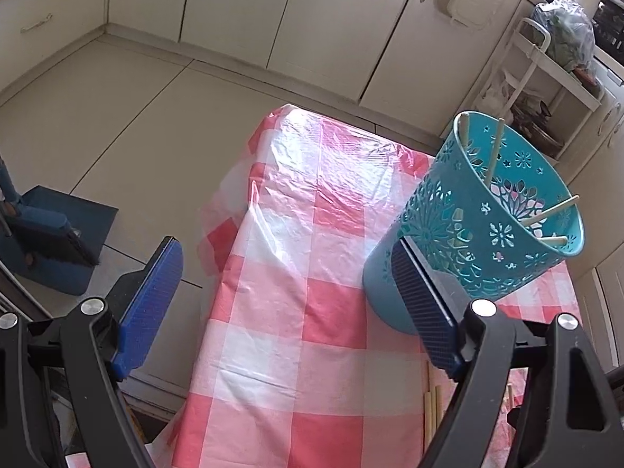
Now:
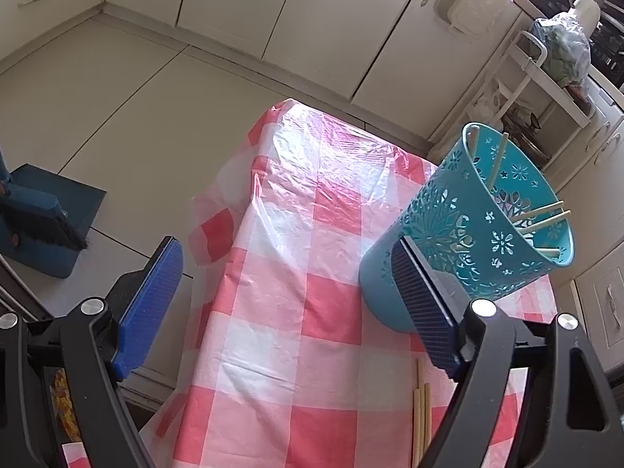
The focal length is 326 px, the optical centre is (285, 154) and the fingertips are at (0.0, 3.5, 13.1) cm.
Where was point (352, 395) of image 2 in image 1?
[357, 400]
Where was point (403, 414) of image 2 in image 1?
[413, 418]
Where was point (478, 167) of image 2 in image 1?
[477, 157]
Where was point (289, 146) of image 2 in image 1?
[287, 151]
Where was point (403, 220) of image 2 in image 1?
[402, 218]
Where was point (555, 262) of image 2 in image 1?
[562, 252]
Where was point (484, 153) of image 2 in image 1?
[484, 143]
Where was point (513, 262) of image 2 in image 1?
[515, 255]
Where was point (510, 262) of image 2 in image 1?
[512, 255]
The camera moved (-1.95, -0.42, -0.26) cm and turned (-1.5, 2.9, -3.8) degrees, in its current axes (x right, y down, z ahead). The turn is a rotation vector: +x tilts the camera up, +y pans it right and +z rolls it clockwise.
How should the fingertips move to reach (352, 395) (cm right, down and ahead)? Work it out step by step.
In image 1: (357, 400)
Lens distortion: too large to triangulate
Depth by eye ≈ 19.3 cm
Right of the camera ≈ 5.1 cm
Down from the camera ≈ 18.2 cm
Offset = (right, down, depth) − fingertips = (5.1, 18.2, 19.3) − (0.0, 3.5, 13.1) = (5.1, 14.7, 6.2) cm
If I closed now, would that point be between the fingertips? no
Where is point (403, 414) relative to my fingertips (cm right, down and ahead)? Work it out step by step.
In image 1: (413, 418)
Lens distortion: too large to triangulate
Depth by eye ≈ 18.8 cm
Right of the camera ≈ 9.6 cm
Down from the camera ≈ 21.1 cm
Offset = (right, down, depth) − fingertips = (9.6, 21.1, 18.8) − (0.0, 3.5, 13.1) = (9.6, 17.6, 5.7) cm
If I closed now, would that point be between the fingertips? no
